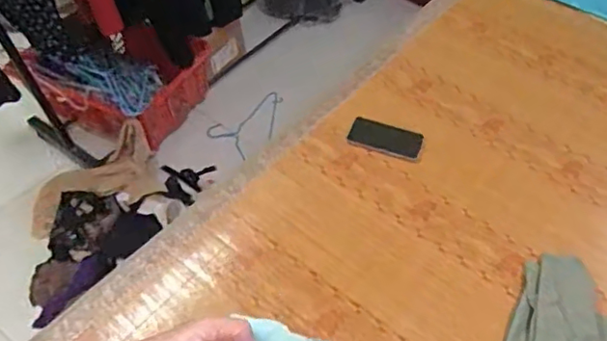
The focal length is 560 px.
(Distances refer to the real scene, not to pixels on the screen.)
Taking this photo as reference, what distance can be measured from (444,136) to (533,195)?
23.0 centimetres

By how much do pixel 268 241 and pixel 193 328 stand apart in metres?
0.60

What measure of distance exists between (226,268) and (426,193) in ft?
1.36

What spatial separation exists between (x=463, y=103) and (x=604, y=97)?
1.157ft

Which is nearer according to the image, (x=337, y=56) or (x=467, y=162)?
(x=467, y=162)

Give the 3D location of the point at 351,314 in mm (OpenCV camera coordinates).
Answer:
(86, 250, 980)

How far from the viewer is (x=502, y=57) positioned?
133.1 centimetres

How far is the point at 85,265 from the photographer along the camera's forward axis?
150.2cm

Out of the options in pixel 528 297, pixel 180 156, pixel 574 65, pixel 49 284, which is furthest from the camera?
pixel 180 156

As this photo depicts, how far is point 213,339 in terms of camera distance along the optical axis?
0.48 m

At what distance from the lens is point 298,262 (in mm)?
1055

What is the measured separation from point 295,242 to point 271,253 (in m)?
0.05

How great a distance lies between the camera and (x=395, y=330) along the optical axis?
0.95 meters

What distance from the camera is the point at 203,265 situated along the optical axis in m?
1.07

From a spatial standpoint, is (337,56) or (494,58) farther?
(337,56)

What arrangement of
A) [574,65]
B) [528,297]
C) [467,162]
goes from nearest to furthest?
[528,297] → [467,162] → [574,65]

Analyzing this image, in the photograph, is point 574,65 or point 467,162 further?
point 574,65

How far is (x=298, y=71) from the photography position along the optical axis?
74.38 inches

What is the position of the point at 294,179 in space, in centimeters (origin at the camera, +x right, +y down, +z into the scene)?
(-1.5, 1.8, 114.4)

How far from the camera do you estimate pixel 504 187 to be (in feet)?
3.62

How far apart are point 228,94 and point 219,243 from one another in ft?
2.81

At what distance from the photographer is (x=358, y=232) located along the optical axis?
107.1 cm

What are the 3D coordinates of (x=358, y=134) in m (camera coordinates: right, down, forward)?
(0.122, -0.079, 1.209)
